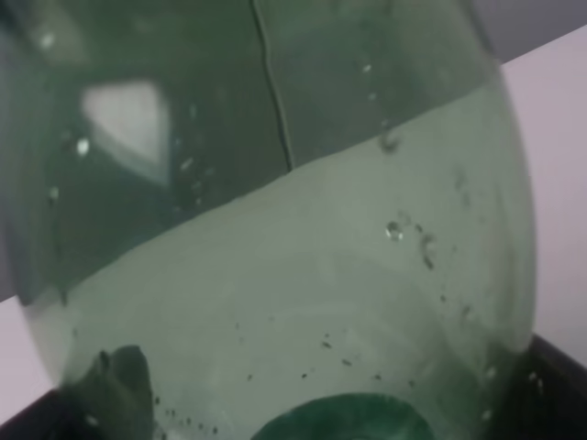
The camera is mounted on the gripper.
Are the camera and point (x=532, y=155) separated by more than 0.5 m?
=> No.
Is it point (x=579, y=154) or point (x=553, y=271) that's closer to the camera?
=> point (x=553, y=271)
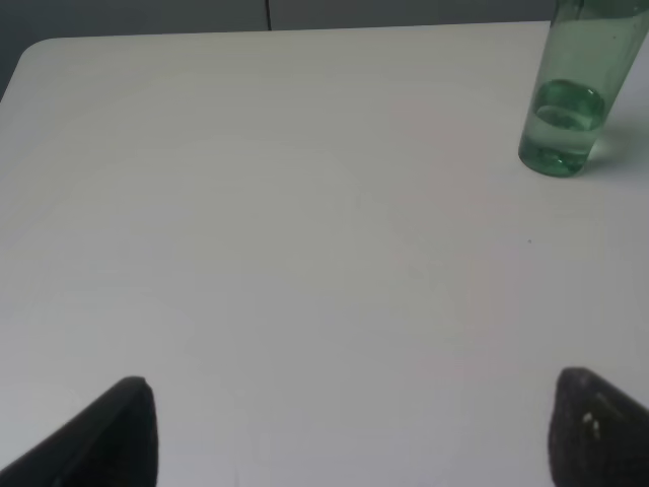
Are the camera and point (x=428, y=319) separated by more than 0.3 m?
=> Yes.
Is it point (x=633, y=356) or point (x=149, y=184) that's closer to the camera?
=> point (x=633, y=356)
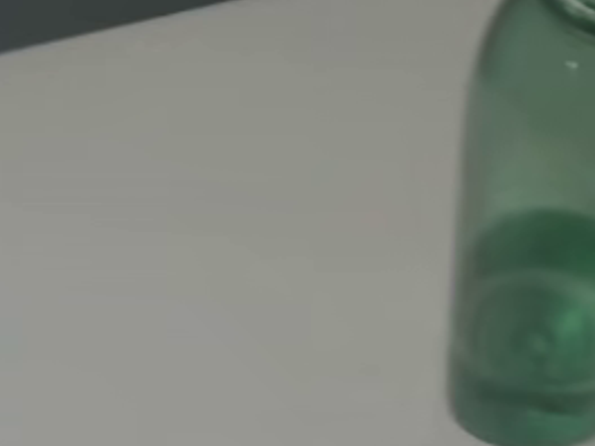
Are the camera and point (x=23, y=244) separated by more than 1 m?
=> No.
